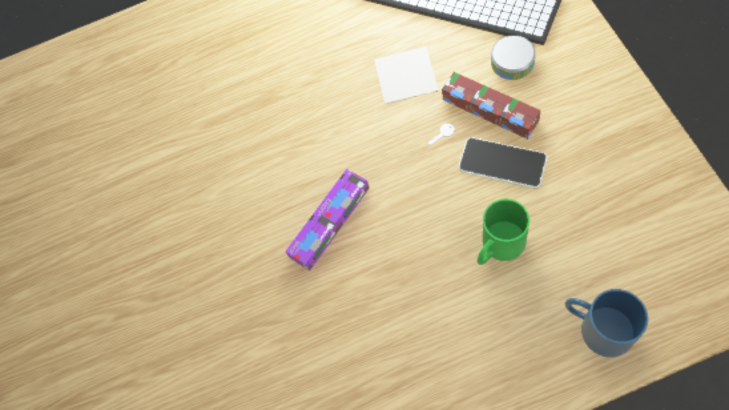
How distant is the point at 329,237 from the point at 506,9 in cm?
59.1

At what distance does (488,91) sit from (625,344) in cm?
52.3

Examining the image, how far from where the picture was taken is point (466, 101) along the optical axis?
1.314 meters

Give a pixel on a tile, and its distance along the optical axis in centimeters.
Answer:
[406, 75], 139.4 centimeters

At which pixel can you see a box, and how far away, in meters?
[491, 105], 1.297 meters

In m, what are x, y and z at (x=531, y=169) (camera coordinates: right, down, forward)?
(0.304, -0.064, 1.268)

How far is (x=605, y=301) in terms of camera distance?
3.675 feet

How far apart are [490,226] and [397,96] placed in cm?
32.9

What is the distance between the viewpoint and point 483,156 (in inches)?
50.89

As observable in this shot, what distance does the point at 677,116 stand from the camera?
7.318ft

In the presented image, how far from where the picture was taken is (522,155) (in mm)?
1282

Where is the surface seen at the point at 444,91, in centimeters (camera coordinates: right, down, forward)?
(15.4, -21.7, 132.6)

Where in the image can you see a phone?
(503, 163)

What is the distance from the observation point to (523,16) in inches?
55.01

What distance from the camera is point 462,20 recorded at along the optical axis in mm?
1415

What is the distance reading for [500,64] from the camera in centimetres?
133.5

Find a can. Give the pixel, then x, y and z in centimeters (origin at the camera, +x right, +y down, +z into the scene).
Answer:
(512, 57), at (28.6, -28.3, 133.7)
